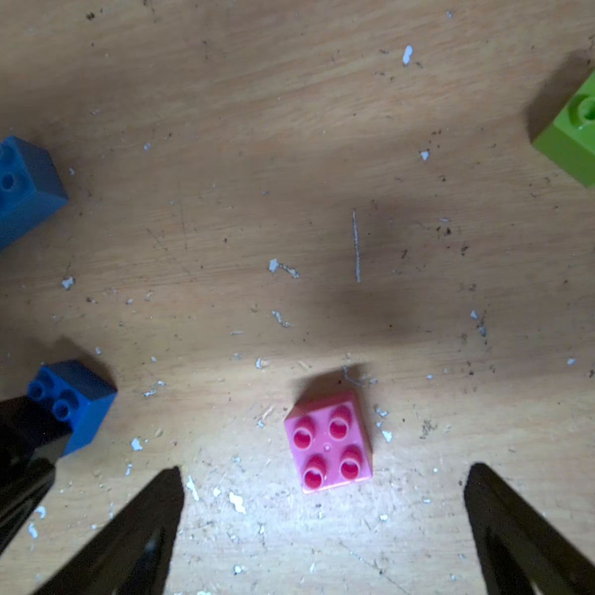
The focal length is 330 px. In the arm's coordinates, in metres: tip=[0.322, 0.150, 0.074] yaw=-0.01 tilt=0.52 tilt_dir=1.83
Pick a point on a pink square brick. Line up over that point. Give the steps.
Pink square brick: pixel (327, 435)
Spot straight below the gripper: (332, 429)
Gap right in the picture ≈ -0.002 m
Gap up in the picture ≈ -0.003 m
Picture right, in the arm's axes = (cos(yaw), sin(yaw)) = (cos(-0.01), sin(-0.01)) = (1.000, -0.010)
Picture up, in the arm's axes = (-sin(yaw), cos(yaw)) = (0.010, 1.000)
Move = gap right * picture right + gap up * picture up = -0.002 * (1.000, -0.010) + (-0.003) * (0.010, 1.000) = (-0.002, -0.003) m
Target = tip + move = (0.322, 0.150) + (-0.002, -0.003) = (0.320, 0.147) m
Length of the move = sqrt((-0.002)^2 + (-0.003)^2) = 0.004 m
Lined up before the move (within 0.02 m)? 0.004 < 0.02, so yes
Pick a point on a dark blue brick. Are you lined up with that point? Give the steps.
Dark blue brick: pixel (7, 191)
Spot straight below the gripper: (332, 429)
Gap right in the picture ≈ -0.160 m
Gap up in the picture ≈ 0.100 m
Picture right, in the arm's axes = (cos(yaw), sin(yaw)) = (cos(-0.01), sin(-0.01)) = (1.000, -0.010)
Picture up, in the arm's axes = (-sin(yaw), cos(yaw)) = (0.010, 1.000)
Move = gap right * picture right + gap up * picture up = -0.160 * (1.000, -0.010) + 0.100 * (0.010, 1.000) = (-0.159, 0.102) m
Target = tip + move = (0.322, 0.150) + (-0.159, 0.102) = (0.163, 0.252) m
Length of the move = sqrt((-0.159)^2 + 0.102^2) = 0.189 m
Lined up (within 0.02 m)? 0.189 >= 0.02, so no
